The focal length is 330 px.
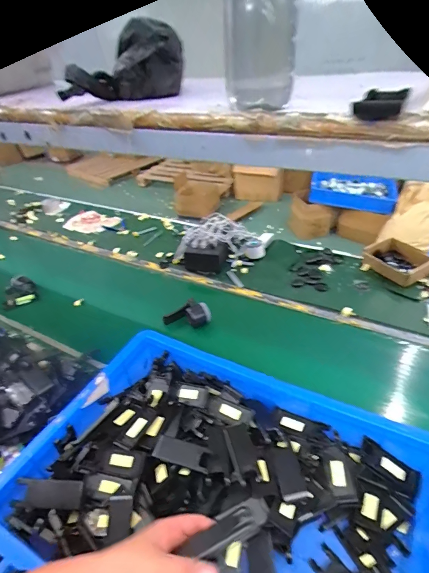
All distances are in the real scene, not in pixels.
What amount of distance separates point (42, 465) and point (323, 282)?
0.863 meters

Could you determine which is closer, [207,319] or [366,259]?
[207,319]

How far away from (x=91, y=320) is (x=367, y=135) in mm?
1151

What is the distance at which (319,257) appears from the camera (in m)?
1.162

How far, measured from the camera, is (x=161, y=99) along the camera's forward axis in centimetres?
48.3

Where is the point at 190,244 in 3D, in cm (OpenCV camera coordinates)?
(-8.2, -14.7, 116.6)

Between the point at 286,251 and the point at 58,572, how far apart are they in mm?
1046

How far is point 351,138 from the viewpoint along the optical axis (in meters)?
0.287

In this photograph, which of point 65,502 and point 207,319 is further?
point 207,319

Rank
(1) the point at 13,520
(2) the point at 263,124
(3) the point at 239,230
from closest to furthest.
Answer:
(2) the point at 263,124
(1) the point at 13,520
(3) the point at 239,230

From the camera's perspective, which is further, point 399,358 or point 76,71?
point 399,358

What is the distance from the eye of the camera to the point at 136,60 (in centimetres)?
42.2

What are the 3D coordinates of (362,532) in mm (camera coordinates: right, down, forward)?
(226, 375, 511)

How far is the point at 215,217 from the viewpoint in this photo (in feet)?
4.018

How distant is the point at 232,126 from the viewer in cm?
33.4

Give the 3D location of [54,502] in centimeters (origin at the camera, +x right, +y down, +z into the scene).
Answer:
(-23.7, 31.9, 49.4)

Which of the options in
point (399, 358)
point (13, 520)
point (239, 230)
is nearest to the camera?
point (13, 520)

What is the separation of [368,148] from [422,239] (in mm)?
2472

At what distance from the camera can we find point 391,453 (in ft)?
1.858

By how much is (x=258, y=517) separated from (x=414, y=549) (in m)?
0.232

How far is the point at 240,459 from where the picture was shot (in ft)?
1.858

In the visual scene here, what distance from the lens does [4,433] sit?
0.687 m

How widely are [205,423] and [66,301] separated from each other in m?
0.791
